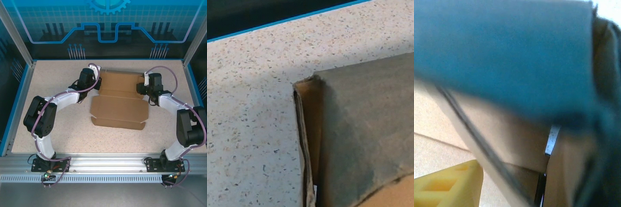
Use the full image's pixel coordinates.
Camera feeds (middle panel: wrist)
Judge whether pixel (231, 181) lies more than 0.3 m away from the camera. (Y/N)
N
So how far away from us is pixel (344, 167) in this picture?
0.075 m
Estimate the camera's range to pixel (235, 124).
0.287 m
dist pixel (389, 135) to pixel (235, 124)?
0.232 m
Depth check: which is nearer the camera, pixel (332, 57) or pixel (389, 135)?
pixel (389, 135)
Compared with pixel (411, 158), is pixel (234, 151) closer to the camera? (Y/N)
N
